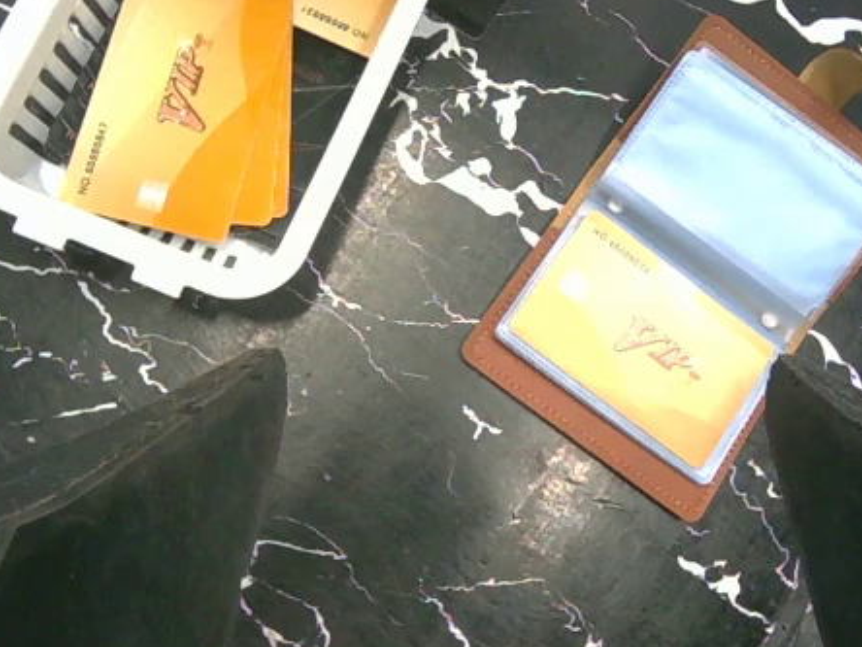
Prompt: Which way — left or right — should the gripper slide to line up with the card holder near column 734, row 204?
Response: right

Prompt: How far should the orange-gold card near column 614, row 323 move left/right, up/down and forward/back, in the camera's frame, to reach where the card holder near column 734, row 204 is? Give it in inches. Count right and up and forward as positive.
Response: [+1.8, +1.7, +0.3]

